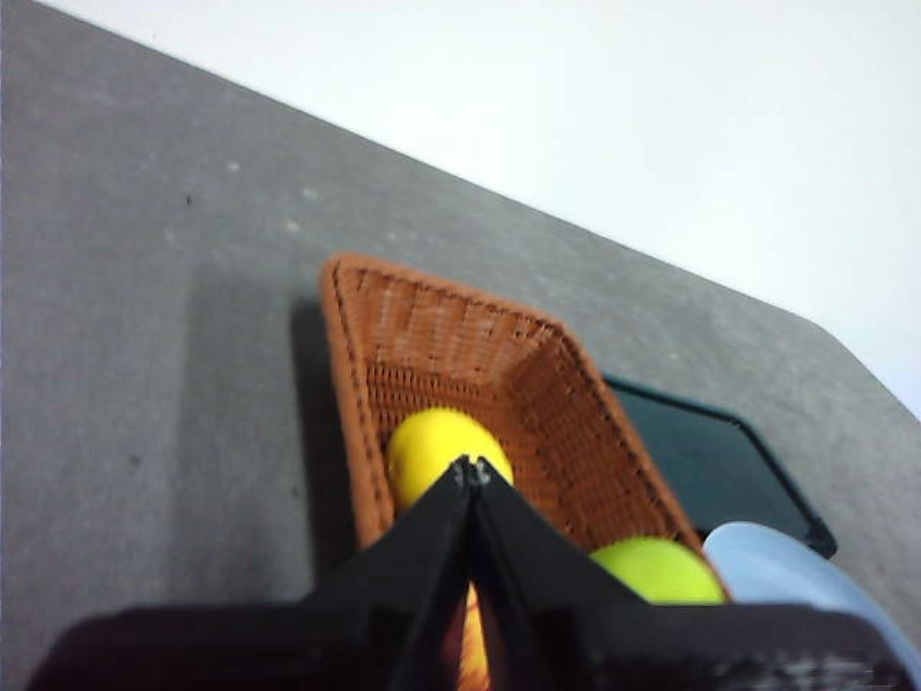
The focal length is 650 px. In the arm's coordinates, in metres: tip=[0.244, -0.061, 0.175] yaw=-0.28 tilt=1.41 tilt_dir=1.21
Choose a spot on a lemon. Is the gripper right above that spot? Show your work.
Lemon: at (429, 448)
Going straight down, the gripper lands: below the picture
Gap right in the picture ≈ 0.034 m
Gap up in the picture ≈ 0.143 m
Picture right, in the arm's axes = (cos(yaw), sin(yaw)) = (cos(-0.28), sin(-0.28)) = (0.961, -0.276)
Picture up, in the arm's axes = (-sin(yaw), cos(yaw)) = (0.276, 0.961)
Move = gap right × picture right + gap up × picture up = 0.034 × (0.961, -0.276) + 0.143 × (0.276, 0.961) = (0.072, 0.128) m
Target = tip + move = (0.244, -0.061) + (0.072, 0.128) = (0.316, 0.067) m
Distance to move = √(0.072² + 0.128²) = 0.147 m
Lined up (within 0.02 m)? 0.147 ≥ 0.02, so no
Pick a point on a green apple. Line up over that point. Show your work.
Green apple: at (655, 569)
Going straight down, the gripper lands: below the picture
Gap right in the picture ≈ 0.137 m
Gap up in the picture ≈ 0.098 m
Picture right, in the arm's axes = (cos(yaw), sin(yaw)) = (cos(-0.28), sin(-0.28)) = (0.961, -0.276)
Picture up, in the arm's axes = (-sin(yaw), cos(yaw)) = (0.276, 0.961)
Move = gap right × picture right + gap up × picture up = 0.137 × (0.961, -0.276) + 0.098 × (0.276, 0.961) = (0.159, 0.056) m
Target = tip + move = (0.244, -0.061) + (0.159, 0.056) = (0.403, -0.005) m
Distance to move = √(0.159² + 0.056²) = 0.169 m
Lined up before the move (within 0.02 m)? 0.169 ≥ 0.02, so no
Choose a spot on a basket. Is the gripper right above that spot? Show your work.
Basket: at (433, 339)
Going straight down, the gripper lands: below the picture
Gap right in the picture ≈ 0.038 m
Gap up in the picture ≈ 0.283 m
Picture right, in the arm's axes = (cos(yaw), sin(yaw)) = (cos(-0.28), sin(-0.28)) = (0.961, -0.276)
Picture up, in the arm's axes = (-sin(yaw), cos(yaw)) = (0.276, 0.961)
Move = gap right × picture right + gap up × picture up = 0.038 × (0.961, -0.276) + 0.283 × (0.276, 0.961) = (0.115, 0.261) m
Target = tip + move = (0.244, -0.061) + (0.115, 0.261) = (0.359, 0.200) m
Distance to move = √(0.115² + 0.261²) = 0.285 m
Lined up (within 0.02 m)? 0.285 ≥ 0.02, so no
